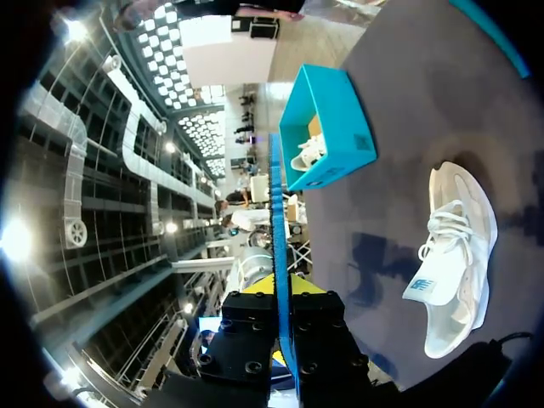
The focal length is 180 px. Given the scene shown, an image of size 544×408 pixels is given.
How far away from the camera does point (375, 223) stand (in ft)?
1.38

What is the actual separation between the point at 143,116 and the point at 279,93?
5.24m

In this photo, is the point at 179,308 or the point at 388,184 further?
the point at 179,308

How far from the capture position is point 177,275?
670.3cm

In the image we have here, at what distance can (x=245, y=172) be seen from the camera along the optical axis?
7.83 metres

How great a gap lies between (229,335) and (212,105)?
842.5 cm

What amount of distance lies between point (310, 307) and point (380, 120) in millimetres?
425

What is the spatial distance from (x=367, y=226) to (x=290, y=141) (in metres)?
0.48

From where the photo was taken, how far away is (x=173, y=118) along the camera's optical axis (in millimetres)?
6339

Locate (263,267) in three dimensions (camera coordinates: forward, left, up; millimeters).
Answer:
(307, 36, -104)

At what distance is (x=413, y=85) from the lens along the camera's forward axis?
0.21m

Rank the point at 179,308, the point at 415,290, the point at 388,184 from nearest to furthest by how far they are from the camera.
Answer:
the point at 415,290
the point at 388,184
the point at 179,308

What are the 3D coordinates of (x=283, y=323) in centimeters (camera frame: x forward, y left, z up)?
(8.1, 0.0, -6.1)

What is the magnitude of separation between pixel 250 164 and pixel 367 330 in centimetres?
780.4

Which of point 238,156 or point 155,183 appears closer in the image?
point 155,183

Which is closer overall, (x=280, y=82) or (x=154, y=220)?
(x=280, y=82)

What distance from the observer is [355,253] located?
52.1 centimetres

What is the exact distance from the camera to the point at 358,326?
1.614ft

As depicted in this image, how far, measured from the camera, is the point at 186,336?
577.6cm

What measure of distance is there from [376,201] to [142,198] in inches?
288.45

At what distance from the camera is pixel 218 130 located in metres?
7.24

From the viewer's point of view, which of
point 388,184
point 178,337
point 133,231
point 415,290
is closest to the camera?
point 415,290

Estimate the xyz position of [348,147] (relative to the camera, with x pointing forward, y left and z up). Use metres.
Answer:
(0.359, -0.143, 0.135)
